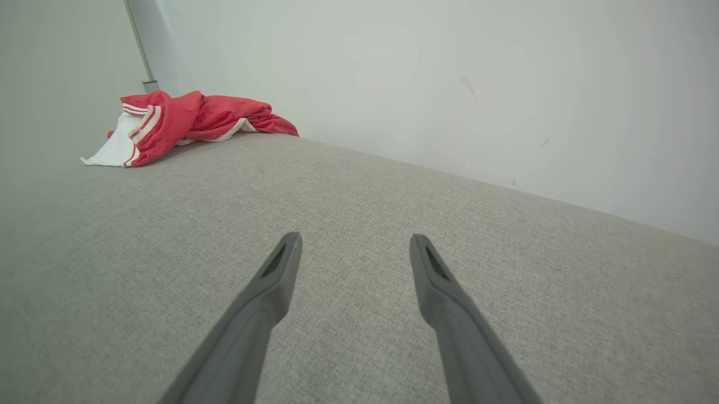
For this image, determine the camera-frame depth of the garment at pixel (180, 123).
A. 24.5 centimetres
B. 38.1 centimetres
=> B. 38.1 centimetres
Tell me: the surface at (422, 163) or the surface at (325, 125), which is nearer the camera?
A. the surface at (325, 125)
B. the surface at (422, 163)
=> B. the surface at (422, 163)
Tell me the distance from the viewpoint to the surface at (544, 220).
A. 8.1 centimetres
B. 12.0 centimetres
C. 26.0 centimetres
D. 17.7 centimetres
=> C. 26.0 centimetres
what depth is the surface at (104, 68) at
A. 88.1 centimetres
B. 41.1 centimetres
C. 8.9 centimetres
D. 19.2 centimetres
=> A. 88.1 centimetres
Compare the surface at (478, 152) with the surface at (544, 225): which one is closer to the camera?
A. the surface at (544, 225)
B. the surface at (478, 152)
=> A. the surface at (544, 225)
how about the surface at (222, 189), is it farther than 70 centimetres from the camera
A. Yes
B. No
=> B. No
